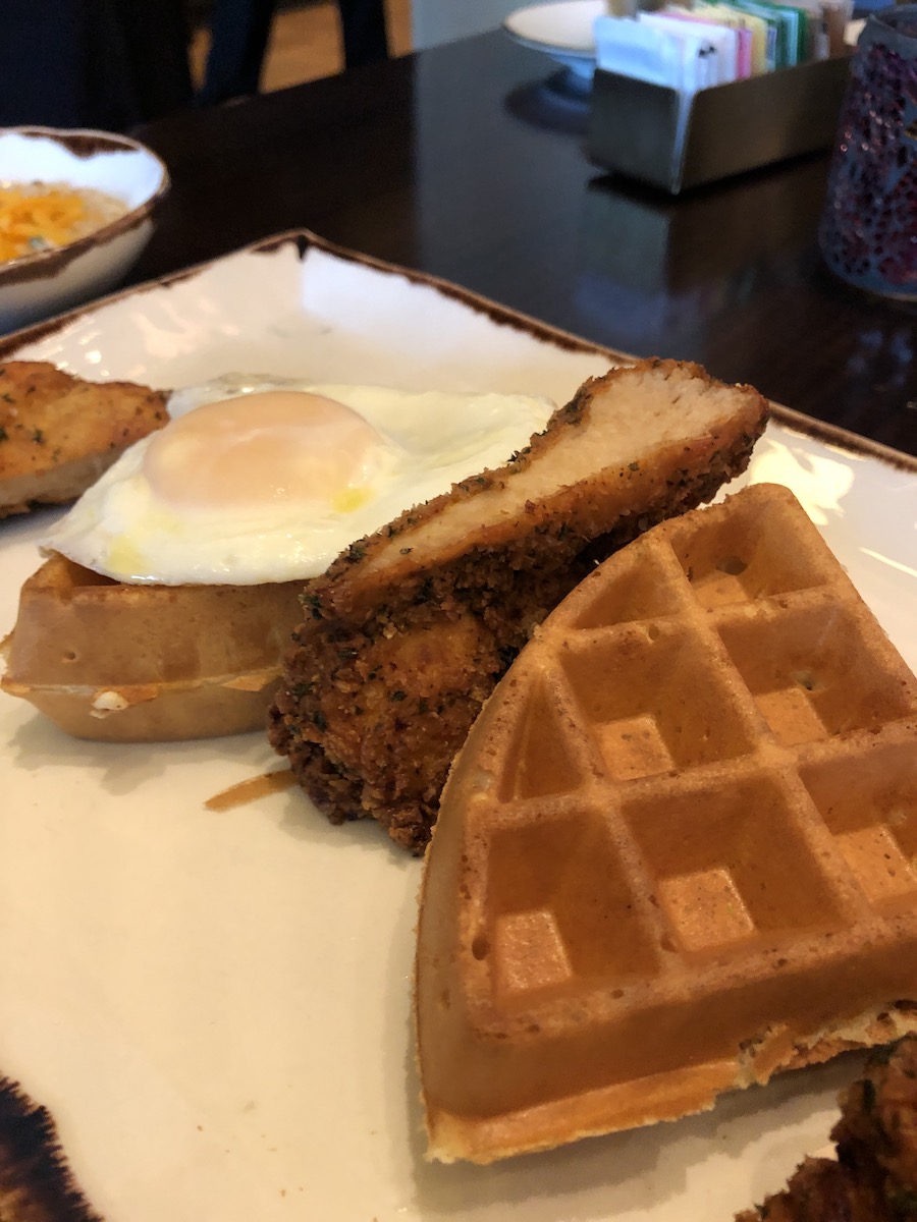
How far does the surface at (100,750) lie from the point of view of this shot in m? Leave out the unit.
0.251
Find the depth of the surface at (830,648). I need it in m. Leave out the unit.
0.227
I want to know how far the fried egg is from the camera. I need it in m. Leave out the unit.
0.250
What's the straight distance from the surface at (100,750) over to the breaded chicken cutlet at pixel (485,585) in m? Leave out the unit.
0.083
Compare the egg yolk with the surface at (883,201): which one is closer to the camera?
egg yolk
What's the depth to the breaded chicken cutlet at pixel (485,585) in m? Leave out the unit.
0.222
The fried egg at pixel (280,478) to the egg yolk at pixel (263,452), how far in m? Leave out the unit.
0.007
